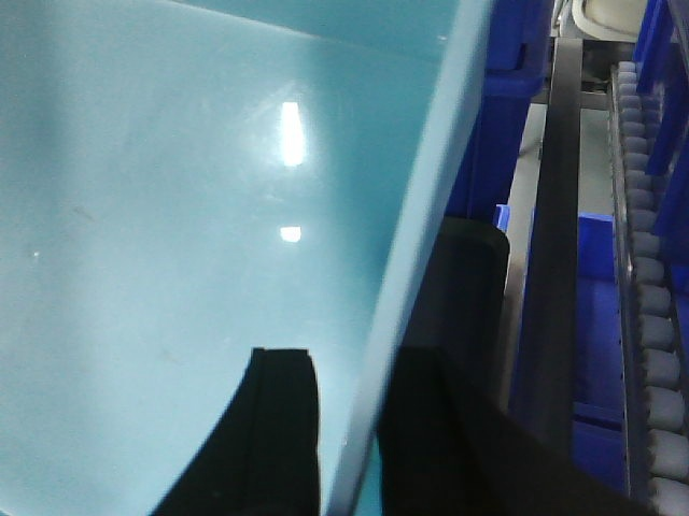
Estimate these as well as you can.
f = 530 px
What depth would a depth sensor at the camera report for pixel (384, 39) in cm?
20.6cm

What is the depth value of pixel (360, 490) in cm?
9.0cm

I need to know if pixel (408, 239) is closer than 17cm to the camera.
yes

